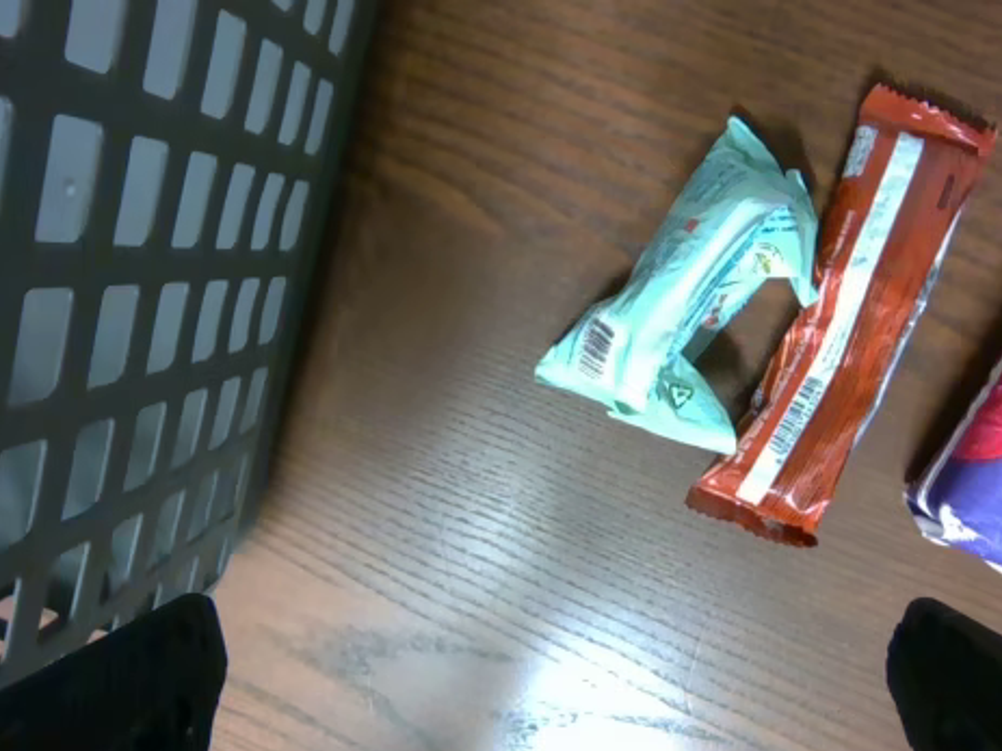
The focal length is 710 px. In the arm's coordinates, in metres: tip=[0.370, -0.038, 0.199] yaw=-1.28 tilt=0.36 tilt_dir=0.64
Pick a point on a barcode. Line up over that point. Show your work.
Barcode: pixel (600, 334)
Spot straight below the gripper: (613, 412)
Offset right in the image ≈ -0.003 m
Offset up in the image ≈ 0.034 m
Image right, in the arm's axes = (cos(yaw), sin(yaw)) = (cos(-1.28), sin(-1.28)) = (0.287, -0.958)
Image up, in the arm's axes = (-sin(yaw), cos(yaw)) = (0.958, 0.287)
Move = offset right × image right + offset up × image up = -0.003 × (0.287, -0.958) + 0.034 × (0.958, 0.287) = (0.032, 0.013) m
Goal = tip + move = (0.370, -0.038) + (0.032, 0.013) = (0.402, -0.025) m
Length of the move = √(0.032² + 0.013²) = 0.035 m
Lined up already (within 0.02 m)? 0.035 ≥ 0.02, so no
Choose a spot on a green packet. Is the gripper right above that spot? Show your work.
Green packet: pixel (734, 236)
Spot straight below the gripper: (613, 412)
Offset right in the image ≈ 0.042 m
Offset up in the image ≈ 0.069 m
Image right, in the arm's axes = (cos(yaw), sin(yaw)) = (cos(-1.28), sin(-1.28)) = (0.287, -0.958)
Image up, in the arm's axes = (-sin(yaw), cos(yaw)) = (0.958, 0.287)
Move = offset right × image right + offset up × image up = 0.042 × (0.287, -0.958) + 0.069 × (0.958, 0.287) = (0.078, -0.020) m
Goal = tip + move = (0.370, -0.038) + (0.078, -0.020) = (0.448, -0.058) m
Length of the move = √(0.078² + (-0.020)²) = 0.081 m
Lined up (within 0.02 m)? 0.081 ≥ 0.02, so no
